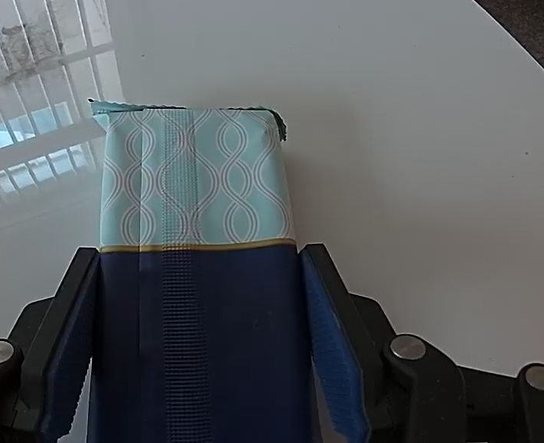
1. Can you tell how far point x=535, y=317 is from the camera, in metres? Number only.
0.135
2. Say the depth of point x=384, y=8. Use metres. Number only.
0.205
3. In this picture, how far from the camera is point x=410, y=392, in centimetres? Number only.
7.2
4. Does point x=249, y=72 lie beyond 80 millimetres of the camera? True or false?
true
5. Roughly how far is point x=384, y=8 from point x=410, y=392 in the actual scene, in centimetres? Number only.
18.7
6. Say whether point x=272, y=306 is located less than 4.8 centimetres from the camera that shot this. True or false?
false
